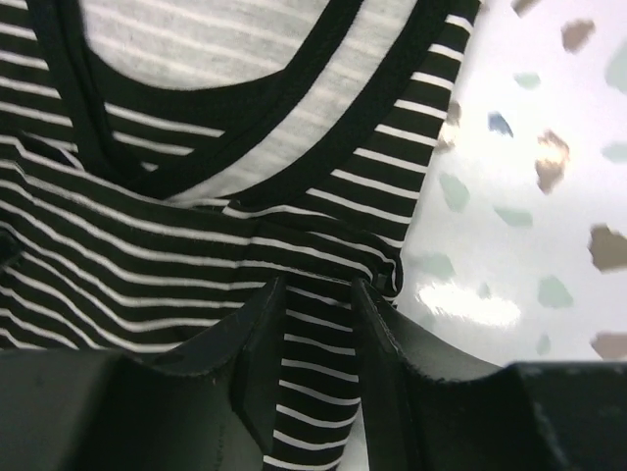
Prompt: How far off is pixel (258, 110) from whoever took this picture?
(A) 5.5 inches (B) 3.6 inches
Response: (A)

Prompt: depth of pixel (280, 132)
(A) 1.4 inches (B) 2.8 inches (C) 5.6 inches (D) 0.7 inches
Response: (C)

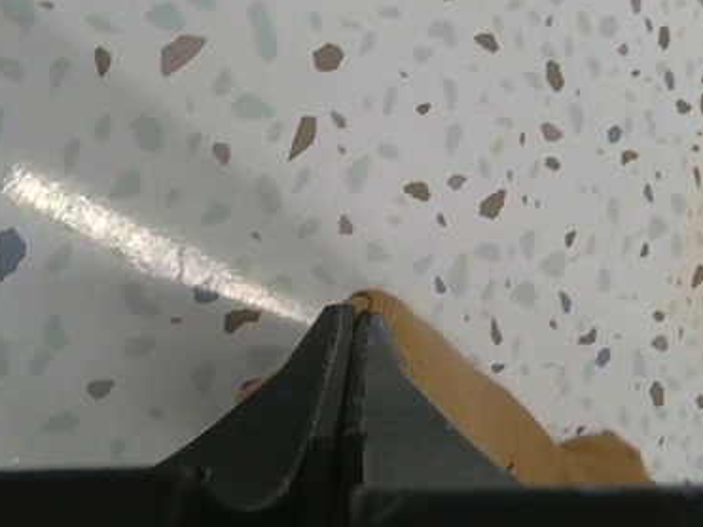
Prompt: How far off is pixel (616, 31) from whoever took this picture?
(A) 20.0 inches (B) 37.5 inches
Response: (A)

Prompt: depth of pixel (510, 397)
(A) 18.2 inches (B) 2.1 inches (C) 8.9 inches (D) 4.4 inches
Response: (A)

